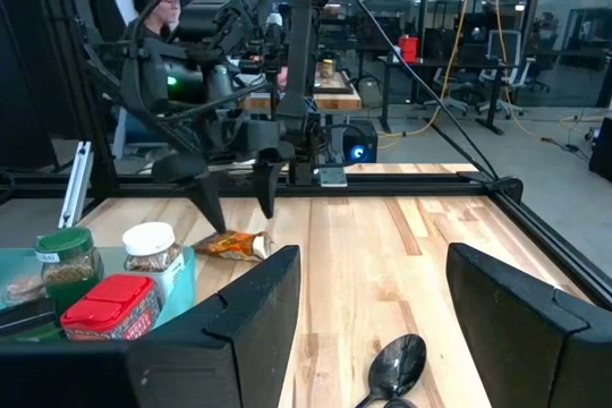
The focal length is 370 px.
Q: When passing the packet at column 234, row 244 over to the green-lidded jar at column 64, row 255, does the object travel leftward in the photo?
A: yes
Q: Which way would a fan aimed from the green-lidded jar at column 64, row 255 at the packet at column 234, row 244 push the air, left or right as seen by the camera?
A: right
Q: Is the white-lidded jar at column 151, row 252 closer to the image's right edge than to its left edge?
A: no
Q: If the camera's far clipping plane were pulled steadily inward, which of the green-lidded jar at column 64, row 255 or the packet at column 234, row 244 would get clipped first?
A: the packet
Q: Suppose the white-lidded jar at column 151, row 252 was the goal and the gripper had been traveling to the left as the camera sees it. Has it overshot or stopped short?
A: stopped short
